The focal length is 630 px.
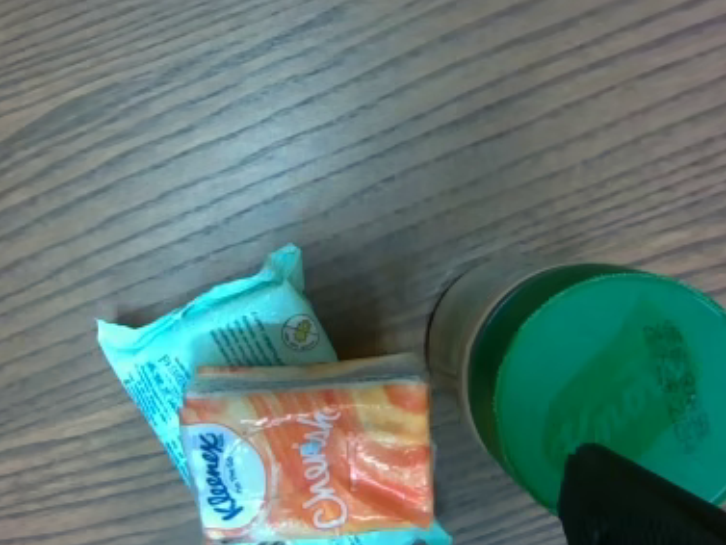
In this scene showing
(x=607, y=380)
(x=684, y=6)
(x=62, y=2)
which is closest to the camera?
(x=607, y=380)

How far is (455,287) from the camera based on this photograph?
0.776 ft

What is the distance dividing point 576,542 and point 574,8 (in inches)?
8.00

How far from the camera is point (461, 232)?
0.242 meters

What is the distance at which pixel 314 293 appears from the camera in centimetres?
23.9

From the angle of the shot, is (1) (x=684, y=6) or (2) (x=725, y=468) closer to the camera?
(2) (x=725, y=468)

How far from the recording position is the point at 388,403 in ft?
0.624

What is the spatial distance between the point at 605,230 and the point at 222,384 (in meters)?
0.152

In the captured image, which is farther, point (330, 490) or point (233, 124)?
point (233, 124)

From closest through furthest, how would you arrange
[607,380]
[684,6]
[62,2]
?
1. [607,380]
2. [62,2]
3. [684,6]

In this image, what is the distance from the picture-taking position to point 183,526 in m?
0.240

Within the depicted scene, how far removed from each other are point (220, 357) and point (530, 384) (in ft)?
0.322

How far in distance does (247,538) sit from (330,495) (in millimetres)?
30

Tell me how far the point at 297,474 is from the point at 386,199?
0.105 metres

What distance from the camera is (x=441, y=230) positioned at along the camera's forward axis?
0.793ft

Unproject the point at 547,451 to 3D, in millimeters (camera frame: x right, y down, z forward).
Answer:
(45, 44, 165)

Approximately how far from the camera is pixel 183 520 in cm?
24.0

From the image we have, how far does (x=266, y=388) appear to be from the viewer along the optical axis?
0.190 m

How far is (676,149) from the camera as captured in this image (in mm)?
248

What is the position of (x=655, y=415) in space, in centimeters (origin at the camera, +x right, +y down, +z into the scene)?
(7.1, 3.5, 16.7)

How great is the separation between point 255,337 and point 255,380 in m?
0.016

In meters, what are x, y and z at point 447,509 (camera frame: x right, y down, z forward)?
(0.031, 0.090, 0.249)

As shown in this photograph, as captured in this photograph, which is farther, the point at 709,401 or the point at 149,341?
the point at 149,341
